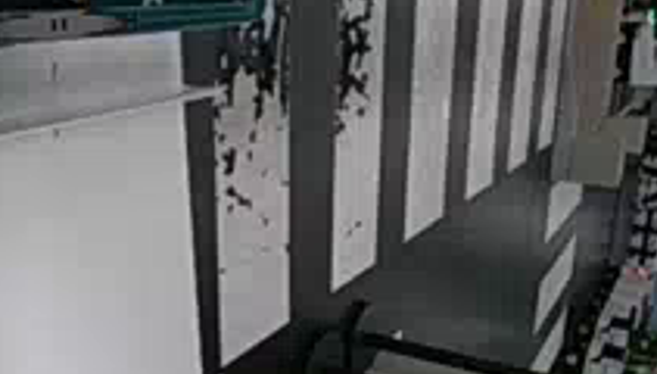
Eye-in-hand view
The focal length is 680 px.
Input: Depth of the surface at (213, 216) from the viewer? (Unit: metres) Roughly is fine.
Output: The surface at (213, 216) appears at a camera distance of 1.89 m.
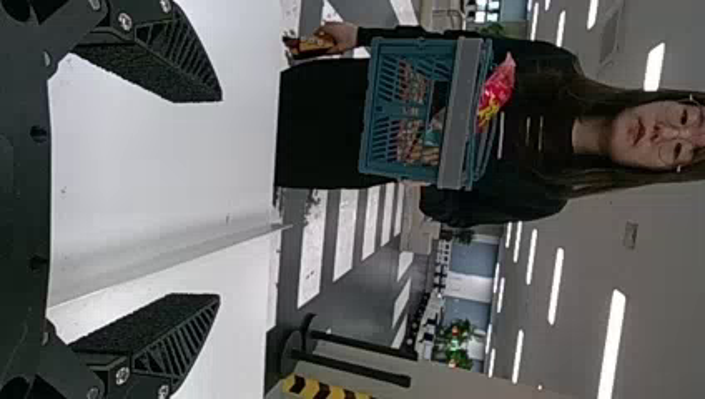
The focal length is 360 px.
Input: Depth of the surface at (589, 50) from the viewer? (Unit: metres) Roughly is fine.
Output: The surface at (589, 50) appears at a camera distance of 5.57 m.
